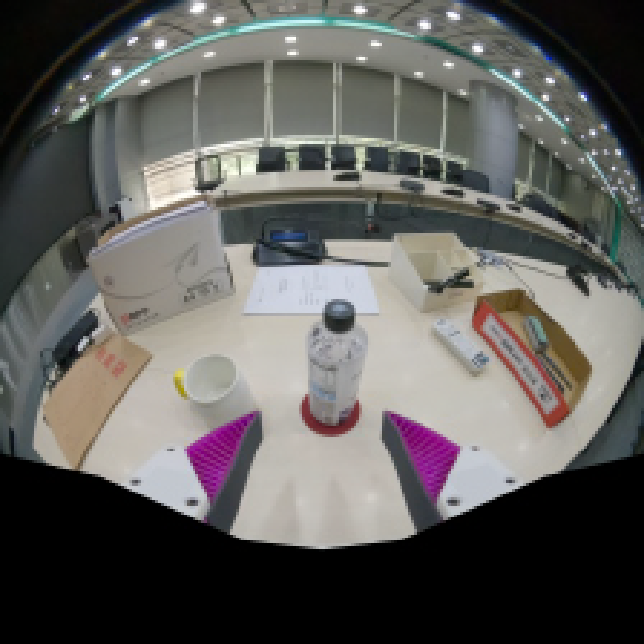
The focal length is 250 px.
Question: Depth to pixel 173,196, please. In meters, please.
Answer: 3.80 m from the camera.

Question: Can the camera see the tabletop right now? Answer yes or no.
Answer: Yes.

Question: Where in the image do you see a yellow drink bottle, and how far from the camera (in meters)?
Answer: This image doesn't seem to have a yellow drink bottle in it.

